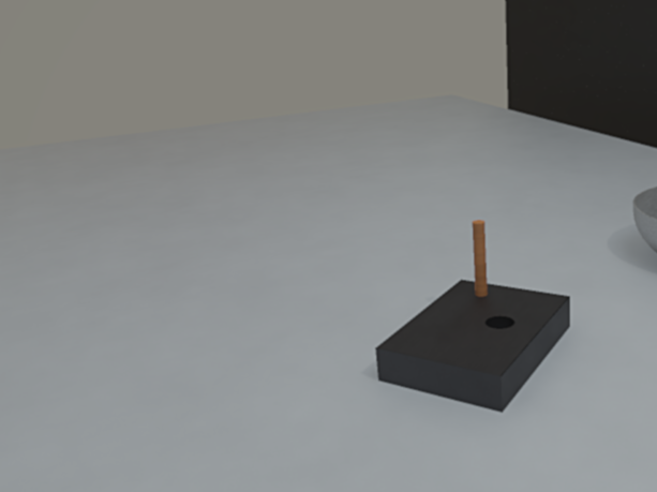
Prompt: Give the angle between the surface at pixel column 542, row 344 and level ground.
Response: 90 degrees

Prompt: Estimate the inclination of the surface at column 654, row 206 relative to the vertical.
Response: 17 degrees

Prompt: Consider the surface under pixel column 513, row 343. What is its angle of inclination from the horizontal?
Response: 0 degrees

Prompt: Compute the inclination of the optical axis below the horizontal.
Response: 19 degrees

